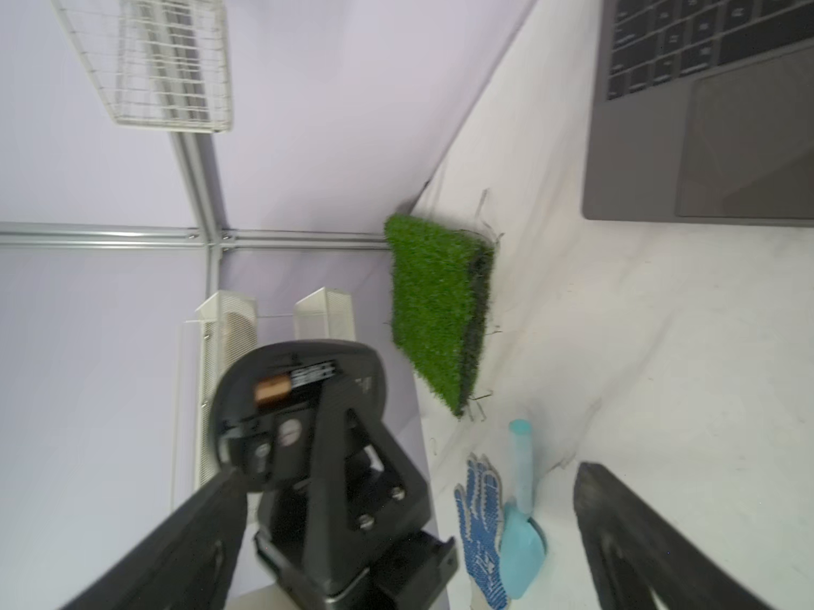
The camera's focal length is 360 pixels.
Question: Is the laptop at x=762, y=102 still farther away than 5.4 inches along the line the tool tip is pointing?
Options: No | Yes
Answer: Yes

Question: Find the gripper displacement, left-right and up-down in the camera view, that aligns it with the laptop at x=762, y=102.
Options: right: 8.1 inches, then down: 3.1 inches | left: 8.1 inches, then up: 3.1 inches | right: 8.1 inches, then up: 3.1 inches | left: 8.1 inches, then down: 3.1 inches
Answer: right: 8.1 inches, then up: 3.1 inches

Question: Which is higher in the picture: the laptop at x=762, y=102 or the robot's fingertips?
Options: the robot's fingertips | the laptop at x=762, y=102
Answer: the laptop at x=762, y=102

